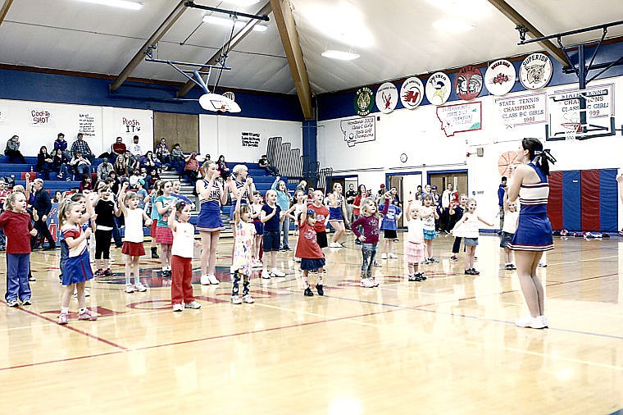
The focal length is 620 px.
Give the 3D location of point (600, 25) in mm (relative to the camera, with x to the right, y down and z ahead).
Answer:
(8117, -5100, 17469)

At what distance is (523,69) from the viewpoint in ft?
70.1

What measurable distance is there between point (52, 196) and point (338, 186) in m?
10.3

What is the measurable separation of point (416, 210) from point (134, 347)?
5.78 meters

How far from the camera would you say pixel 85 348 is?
550cm

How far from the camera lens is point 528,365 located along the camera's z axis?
4.75 metres

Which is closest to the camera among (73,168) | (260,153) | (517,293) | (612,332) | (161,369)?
(161,369)

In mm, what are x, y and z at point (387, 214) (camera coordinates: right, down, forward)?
(1586, 146, 13008)

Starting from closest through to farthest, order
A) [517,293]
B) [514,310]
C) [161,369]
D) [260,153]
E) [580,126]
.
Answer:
[161,369]
[514,310]
[517,293]
[580,126]
[260,153]

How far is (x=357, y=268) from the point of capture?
11680 mm

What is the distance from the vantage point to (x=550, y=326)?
625cm

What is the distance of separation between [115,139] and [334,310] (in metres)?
20.2

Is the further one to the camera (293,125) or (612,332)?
(293,125)

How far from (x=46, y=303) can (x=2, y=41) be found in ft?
54.0

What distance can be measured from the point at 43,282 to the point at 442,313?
681 cm

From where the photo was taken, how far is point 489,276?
10.3 metres

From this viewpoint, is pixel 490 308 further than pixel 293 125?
No

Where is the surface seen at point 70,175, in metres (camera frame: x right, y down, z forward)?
(-8.47, -1.14, 21.83)

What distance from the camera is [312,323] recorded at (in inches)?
257

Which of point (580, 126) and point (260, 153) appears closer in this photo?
point (580, 126)

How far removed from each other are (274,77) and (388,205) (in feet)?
54.9

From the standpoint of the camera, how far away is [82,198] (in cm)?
718

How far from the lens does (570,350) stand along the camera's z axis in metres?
5.23
